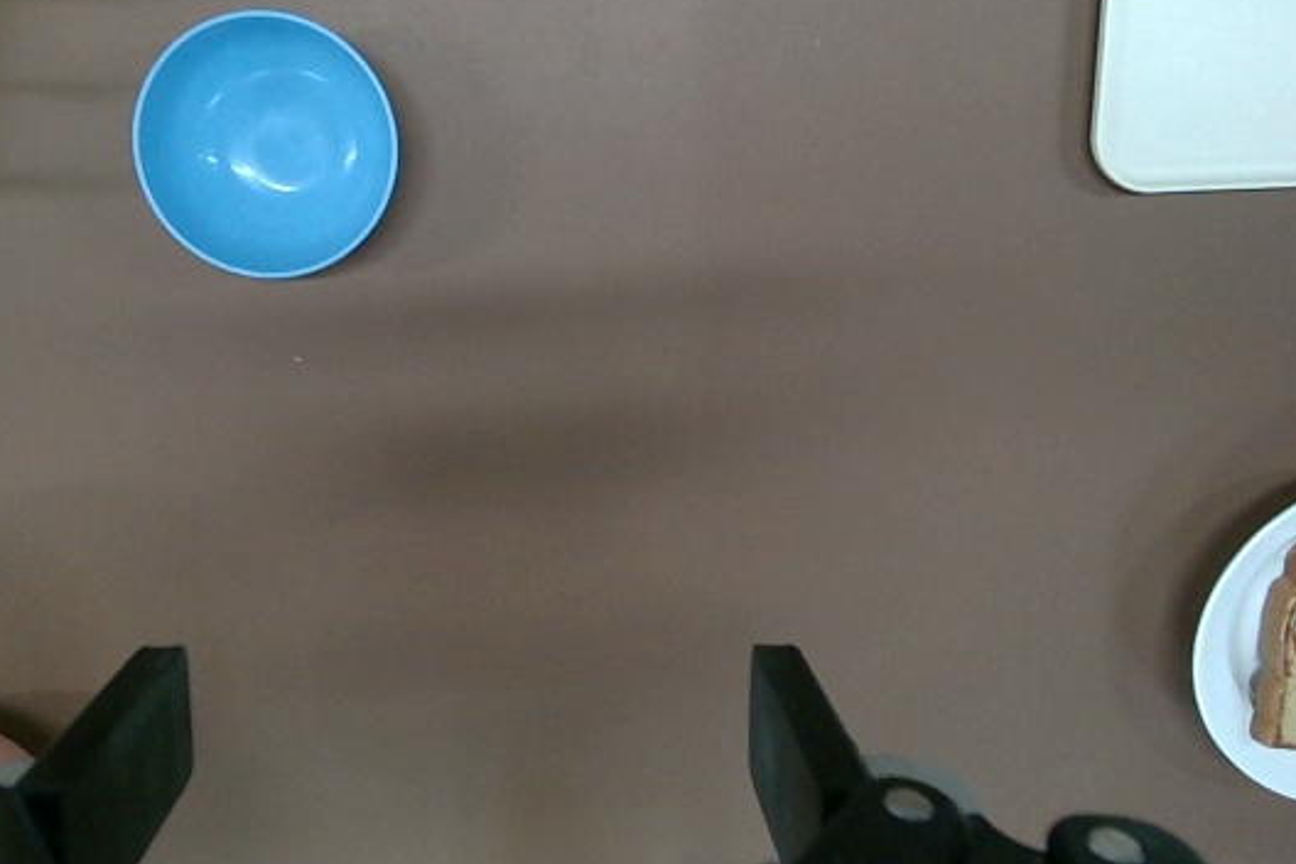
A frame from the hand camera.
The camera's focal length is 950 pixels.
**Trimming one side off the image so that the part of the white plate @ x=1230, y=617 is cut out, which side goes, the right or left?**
right

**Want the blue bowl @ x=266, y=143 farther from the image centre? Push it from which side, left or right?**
right

